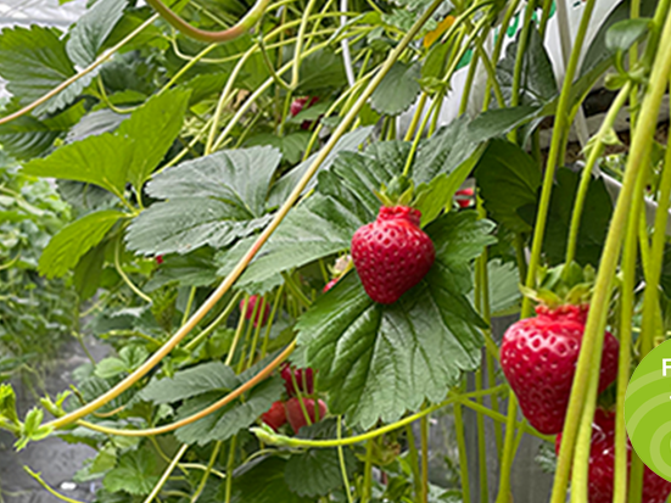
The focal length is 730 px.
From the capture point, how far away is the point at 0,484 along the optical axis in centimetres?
262

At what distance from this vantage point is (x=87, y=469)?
1.37 meters

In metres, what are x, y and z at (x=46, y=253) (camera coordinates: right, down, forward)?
(-0.22, 0.00, 0.55)

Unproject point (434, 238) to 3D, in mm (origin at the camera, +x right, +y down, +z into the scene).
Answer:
(41, -6, 304)

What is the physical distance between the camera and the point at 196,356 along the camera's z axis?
0.94 metres

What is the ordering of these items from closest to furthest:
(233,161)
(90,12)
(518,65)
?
(518,65), (233,161), (90,12)

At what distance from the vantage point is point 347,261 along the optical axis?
43 centimetres

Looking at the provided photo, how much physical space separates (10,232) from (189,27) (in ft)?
9.78

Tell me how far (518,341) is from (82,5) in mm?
6522

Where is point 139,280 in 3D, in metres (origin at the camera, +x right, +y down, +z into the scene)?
(-0.56, 0.08, 2.07)

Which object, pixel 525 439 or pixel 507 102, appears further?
pixel 525 439

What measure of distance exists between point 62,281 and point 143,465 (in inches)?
135

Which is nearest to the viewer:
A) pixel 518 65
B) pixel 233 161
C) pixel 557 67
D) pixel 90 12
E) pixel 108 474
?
pixel 518 65

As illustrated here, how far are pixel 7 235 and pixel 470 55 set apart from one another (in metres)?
2.92

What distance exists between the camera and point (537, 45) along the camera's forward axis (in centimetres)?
32

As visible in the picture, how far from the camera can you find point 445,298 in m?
0.27

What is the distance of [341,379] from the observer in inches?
10.5

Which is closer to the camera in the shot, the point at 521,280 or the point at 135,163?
the point at 521,280

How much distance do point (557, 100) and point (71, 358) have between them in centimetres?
448

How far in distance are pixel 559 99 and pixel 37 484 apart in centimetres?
278

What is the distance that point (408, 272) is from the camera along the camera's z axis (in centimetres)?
27

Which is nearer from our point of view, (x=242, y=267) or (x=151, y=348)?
(x=242, y=267)

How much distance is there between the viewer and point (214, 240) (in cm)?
38
